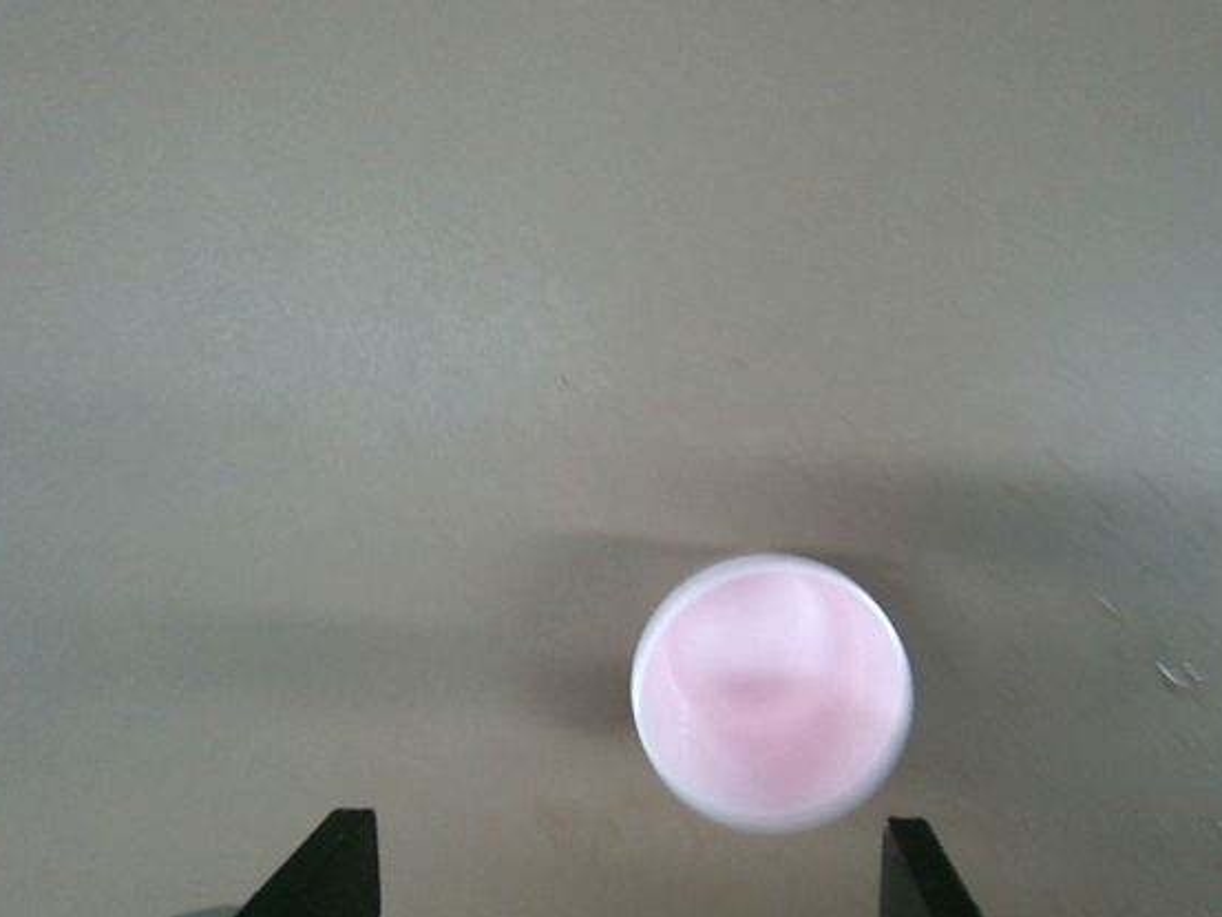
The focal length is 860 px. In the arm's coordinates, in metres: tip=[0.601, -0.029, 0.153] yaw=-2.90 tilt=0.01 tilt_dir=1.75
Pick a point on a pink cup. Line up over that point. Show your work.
Pink cup: pixel (774, 683)
Where the gripper would land: (658, 665)
Gap right in the image: about 0.044 m
Gap up in the image: about -0.007 m
Image right, in the arm's axes = (cos(yaw), sin(yaw)) = (cos(-2.90), sin(-2.90)) = (-0.971, -0.239)
Image up, in the arm's axes = (-sin(yaw), cos(yaw)) = (0.239, -0.971)
Move = gap right * image right + gap up * image up = 0.044 * (-0.971, -0.239) + (-0.007) * (0.239, -0.971) = (-0.044, -0.004) m
Target = tip + move = (0.601, -0.029) + (-0.044, -0.004) = (0.557, -0.033) m
Distance to move = sqrt((-0.044)^2 + (-0.004)^2) = 0.044 m
Already lined up (within 0.02 m)? 0.044 >= 0.02, so no
